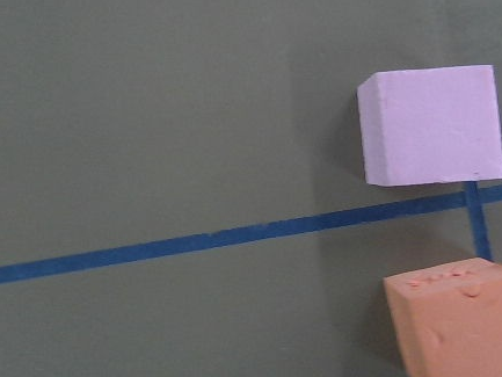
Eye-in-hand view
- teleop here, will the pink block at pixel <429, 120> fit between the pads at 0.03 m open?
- No
